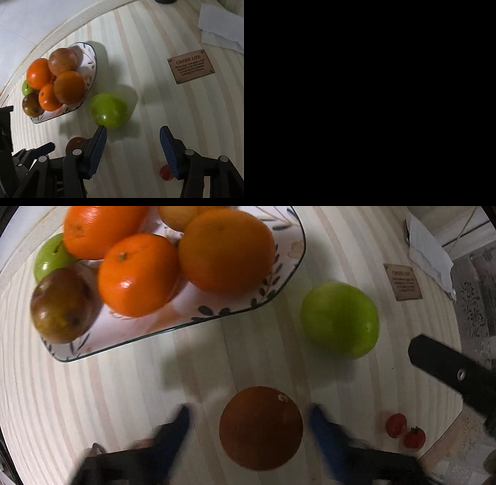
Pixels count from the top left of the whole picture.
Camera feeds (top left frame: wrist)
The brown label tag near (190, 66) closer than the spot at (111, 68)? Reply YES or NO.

YES

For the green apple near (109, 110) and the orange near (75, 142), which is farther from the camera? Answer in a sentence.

Out of the green apple near (109, 110) and the orange near (75, 142), the one further from the camera is the orange.

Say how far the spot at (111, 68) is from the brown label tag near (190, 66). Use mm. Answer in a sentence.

The direct distance between the spot at (111, 68) and the brown label tag near (190, 66) works out to 143 mm.

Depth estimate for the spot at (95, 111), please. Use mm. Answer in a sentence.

The spot at (95, 111) has a depth from the camera of 171 mm.

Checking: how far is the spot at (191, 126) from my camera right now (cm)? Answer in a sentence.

The spot at (191, 126) has a depth from the camera of 15.8 cm.

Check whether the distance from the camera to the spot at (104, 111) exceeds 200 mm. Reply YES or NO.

NO

